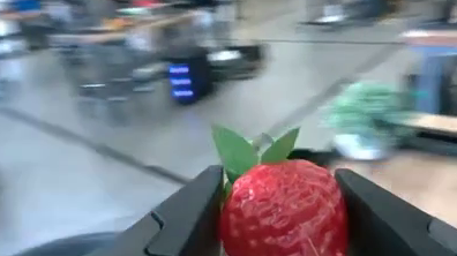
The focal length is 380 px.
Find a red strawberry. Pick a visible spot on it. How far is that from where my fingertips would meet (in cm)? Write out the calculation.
Where the fingertips would meet: pixel (280, 191), depth ≈ 11.0 cm
Red strawberry: pixel (284, 233), depth ≈ 7.9 cm
Ahead = object depth − fingertip depth = 7.9 − 11.0 = -3.1 cm
Right of the fingertips ≈ -0.2 cm
Down from the fingertips ≈ 0.4 cm
Total distance = √(ahead² + right² + down²) = √((-3.1)² + (-0.2)² + 0.4²) = 3.1 cm
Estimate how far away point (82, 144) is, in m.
3.379
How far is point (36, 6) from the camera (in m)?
4.618
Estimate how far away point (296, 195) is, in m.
0.083
